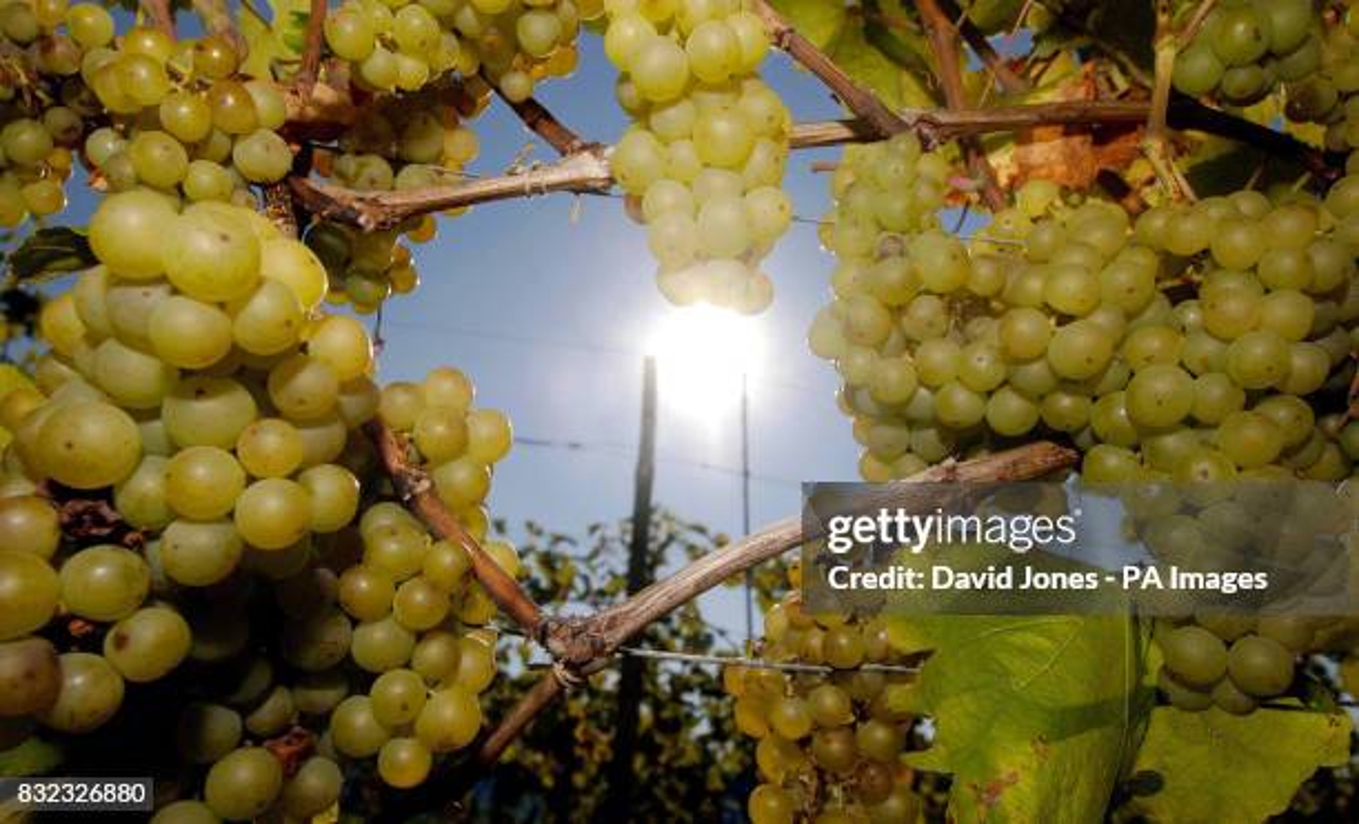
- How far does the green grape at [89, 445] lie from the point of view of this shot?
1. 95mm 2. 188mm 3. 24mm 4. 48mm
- 2. 188mm
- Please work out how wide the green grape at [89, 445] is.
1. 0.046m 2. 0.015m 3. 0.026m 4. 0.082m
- 2. 0.015m
